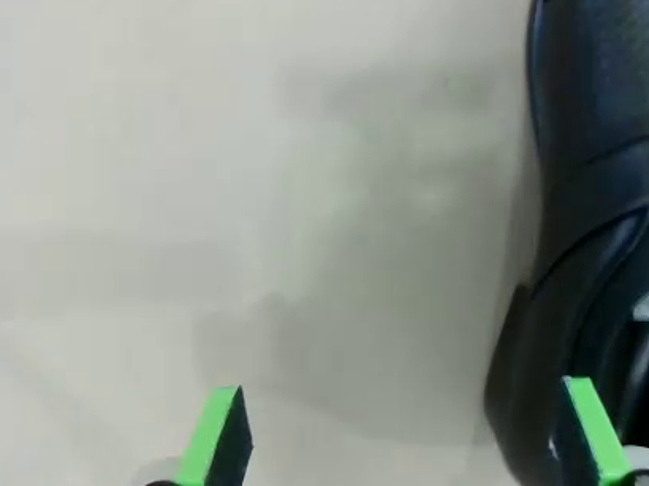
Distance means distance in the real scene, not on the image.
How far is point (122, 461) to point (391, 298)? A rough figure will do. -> 14 centimetres.
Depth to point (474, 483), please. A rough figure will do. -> 25 centimetres.
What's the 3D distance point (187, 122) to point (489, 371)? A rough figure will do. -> 16 centimetres.
